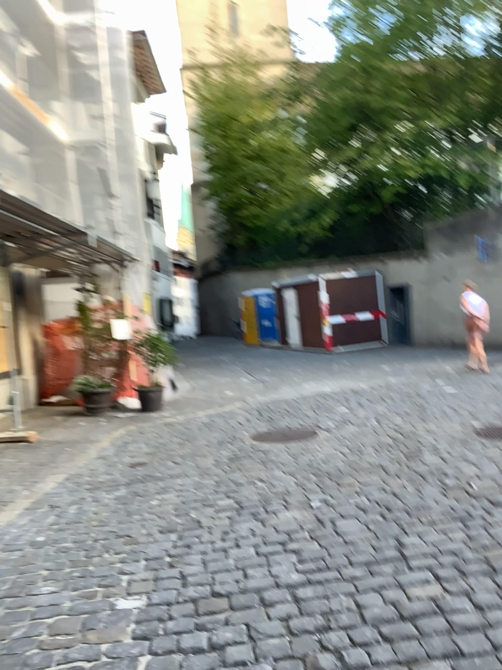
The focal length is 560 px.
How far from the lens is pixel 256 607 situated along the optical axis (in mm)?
2502

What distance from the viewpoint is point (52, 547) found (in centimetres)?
337

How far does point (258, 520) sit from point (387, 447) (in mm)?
1758

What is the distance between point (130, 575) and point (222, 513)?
88 cm

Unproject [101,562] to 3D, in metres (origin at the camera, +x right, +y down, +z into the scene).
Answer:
(-0.81, 1.29, 3.08)

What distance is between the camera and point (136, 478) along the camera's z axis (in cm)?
456

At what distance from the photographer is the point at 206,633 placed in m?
2.34

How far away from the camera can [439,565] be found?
106 inches

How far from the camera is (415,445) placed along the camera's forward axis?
15.8 ft

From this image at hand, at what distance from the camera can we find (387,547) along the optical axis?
2.96 metres

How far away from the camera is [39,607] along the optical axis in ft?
8.76

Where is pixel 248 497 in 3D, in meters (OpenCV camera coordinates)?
(-0.01, 1.18, 3.91)

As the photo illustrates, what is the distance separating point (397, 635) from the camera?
2188 millimetres

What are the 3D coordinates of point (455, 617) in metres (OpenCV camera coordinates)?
(0.83, 1.17, 2.27)
